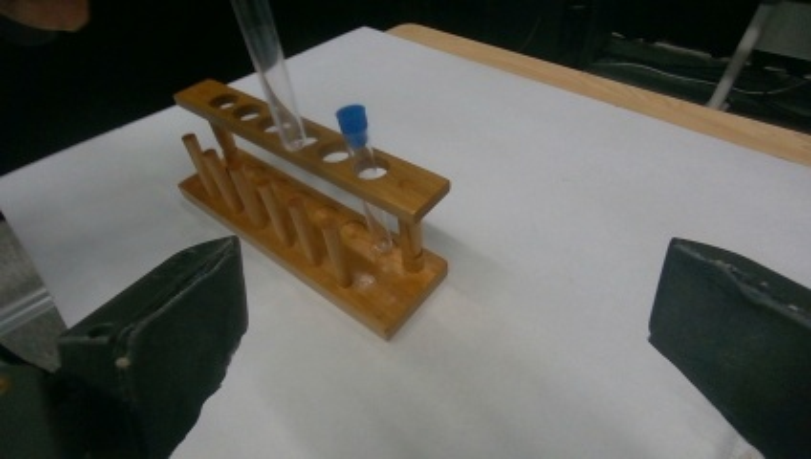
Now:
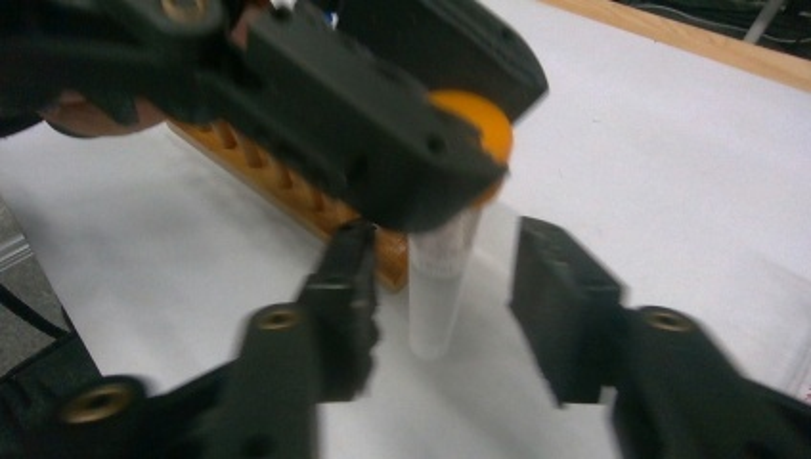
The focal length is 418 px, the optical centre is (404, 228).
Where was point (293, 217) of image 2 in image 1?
[294, 274]
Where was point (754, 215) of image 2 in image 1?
hidden
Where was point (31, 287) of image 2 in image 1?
[33, 348]
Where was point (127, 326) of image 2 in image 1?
hidden
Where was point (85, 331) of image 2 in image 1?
hidden
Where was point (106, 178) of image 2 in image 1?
[125, 243]
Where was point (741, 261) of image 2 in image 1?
hidden
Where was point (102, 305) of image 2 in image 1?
hidden
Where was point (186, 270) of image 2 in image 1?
hidden
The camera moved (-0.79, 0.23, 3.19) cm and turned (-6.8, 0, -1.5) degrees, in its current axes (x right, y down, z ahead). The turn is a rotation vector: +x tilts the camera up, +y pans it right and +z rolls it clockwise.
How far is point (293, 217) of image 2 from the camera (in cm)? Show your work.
Same point in image 1: (294, 274)
Lens distortion: small
Corrected for the turn = (294, 274) rotated by (6.8, 0, 1.5) degrees = (294, 221)
Shift in y = 221 - 217 = 4 px, too small to triangulate
Depth ≈ 26.6 cm
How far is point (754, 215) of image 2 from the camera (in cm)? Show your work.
Same point in image 1: hidden, so can't triangulate
Depth ≈ 26.2 cm
